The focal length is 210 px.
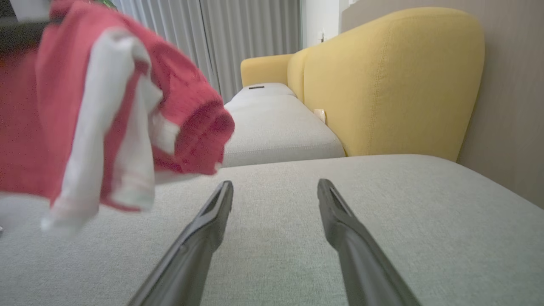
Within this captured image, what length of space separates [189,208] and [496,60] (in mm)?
775

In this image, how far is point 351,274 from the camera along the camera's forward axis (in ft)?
0.220

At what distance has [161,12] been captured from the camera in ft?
10.174

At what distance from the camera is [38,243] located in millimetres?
272

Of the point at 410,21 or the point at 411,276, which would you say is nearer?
the point at 411,276

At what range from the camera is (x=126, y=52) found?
0.364ft

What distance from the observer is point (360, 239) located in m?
0.070

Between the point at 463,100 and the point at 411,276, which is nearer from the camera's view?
the point at 411,276

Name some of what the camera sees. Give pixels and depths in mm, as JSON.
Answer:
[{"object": "garment", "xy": [106, 114], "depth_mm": 102}, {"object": "yellow backrest", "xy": [395, 80], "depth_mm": 511}]

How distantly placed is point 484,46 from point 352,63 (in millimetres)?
330

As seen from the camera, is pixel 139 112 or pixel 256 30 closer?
pixel 139 112

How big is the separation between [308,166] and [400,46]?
0.372m

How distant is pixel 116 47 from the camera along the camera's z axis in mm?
109

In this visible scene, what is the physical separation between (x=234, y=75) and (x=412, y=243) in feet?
12.521

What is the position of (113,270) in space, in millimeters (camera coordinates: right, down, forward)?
(-173, 110, 222)

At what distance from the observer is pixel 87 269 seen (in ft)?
0.739

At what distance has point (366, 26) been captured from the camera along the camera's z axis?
61.3 cm

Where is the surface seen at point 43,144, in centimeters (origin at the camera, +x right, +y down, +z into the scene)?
(-13.6, -1.5, 11.8)
